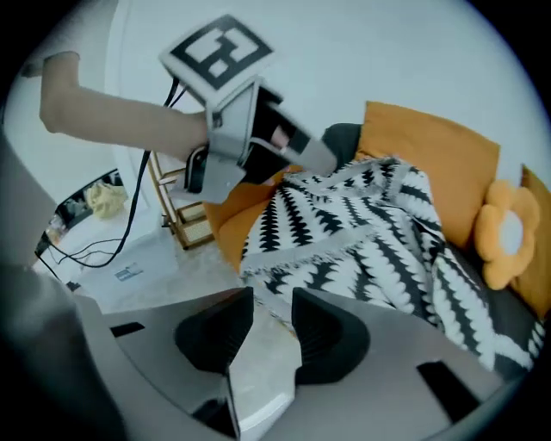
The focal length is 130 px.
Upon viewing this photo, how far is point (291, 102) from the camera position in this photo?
64.8 cm

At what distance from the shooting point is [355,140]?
0.454m

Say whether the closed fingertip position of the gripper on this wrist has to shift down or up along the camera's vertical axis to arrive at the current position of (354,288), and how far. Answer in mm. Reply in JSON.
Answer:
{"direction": "down", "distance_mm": 47}

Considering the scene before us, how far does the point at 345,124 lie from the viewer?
47.9 cm

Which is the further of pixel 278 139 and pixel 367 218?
pixel 367 218

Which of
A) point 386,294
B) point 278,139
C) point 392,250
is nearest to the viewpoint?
point 278,139

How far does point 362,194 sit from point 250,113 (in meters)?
0.413

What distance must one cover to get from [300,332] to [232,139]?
151mm

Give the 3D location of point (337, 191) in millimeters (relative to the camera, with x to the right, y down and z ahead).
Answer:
(218, -107, 410)

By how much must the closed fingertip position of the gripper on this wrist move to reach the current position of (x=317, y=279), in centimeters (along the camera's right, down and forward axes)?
(7.4, 3.5, 8.1)

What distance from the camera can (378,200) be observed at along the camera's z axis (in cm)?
32.2

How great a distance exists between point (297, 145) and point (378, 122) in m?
0.435

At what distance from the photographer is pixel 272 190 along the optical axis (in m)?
0.452

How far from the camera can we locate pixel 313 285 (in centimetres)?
18.2

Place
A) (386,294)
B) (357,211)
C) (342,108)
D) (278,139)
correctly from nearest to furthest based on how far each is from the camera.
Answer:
(278,139) < (386,294) < (357,211) < (342,108)

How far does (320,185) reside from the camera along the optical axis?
1.509 feet

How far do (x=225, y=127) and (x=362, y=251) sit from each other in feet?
0.851

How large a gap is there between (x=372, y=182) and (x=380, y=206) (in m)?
0.100

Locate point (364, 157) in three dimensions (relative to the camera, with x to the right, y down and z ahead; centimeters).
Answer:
(30.5, -22.2, 35.8)

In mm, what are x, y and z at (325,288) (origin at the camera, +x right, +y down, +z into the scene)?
(75, 98, 173)

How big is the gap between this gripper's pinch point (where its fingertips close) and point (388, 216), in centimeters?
29.9

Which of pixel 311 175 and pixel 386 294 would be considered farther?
pixel 311 175

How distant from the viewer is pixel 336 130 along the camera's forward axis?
1.657ft

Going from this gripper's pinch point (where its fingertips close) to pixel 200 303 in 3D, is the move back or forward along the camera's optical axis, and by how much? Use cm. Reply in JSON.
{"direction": "back", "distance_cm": 5.8}

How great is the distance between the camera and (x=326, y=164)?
137 millimetres

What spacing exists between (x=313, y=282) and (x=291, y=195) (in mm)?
271

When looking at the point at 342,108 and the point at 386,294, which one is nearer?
the point at 386,294
